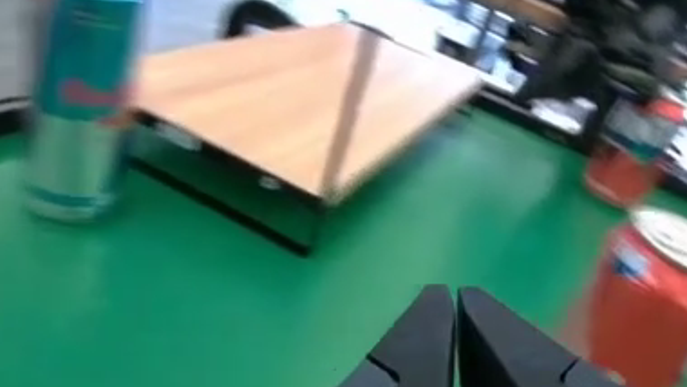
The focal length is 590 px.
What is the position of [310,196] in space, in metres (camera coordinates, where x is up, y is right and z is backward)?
(-0.002, -0.020, -0.364)

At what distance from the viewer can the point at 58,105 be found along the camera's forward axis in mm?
309

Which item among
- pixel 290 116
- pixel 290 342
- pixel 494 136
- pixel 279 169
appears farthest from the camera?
pixel 494 136

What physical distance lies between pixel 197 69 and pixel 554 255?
32.7 centimetres

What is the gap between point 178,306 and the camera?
316 millimetres

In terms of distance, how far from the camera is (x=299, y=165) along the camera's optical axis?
1.265ft

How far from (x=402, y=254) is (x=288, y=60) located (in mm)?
231

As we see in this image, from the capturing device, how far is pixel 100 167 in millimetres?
334

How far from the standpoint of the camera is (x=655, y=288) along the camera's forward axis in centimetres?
23.8

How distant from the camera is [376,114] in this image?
0.49 metres

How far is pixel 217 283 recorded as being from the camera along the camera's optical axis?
341 mm

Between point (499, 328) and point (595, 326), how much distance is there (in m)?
0.21

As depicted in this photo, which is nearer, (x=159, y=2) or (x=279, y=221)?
(x=279, y=221)

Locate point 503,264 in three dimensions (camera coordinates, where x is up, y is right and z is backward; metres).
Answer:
(-0.056, 0.125, -0.445)

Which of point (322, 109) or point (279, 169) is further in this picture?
point (322, 109)

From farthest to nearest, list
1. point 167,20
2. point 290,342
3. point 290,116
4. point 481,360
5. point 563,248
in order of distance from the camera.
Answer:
1. point 167,20
2. point 563,248
3. point 290,116
4. point 290,342
5. point 481,360

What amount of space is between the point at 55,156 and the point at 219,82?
0.533 feet

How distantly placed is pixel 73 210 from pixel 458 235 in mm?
274

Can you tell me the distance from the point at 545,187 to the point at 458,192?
0.13m

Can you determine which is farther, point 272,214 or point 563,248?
point 563,248

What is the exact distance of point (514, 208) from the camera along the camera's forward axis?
1.765 feet

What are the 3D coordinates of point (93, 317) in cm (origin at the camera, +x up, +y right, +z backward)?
(-6.1, -12.2, -29.6)

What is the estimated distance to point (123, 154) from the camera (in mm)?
349
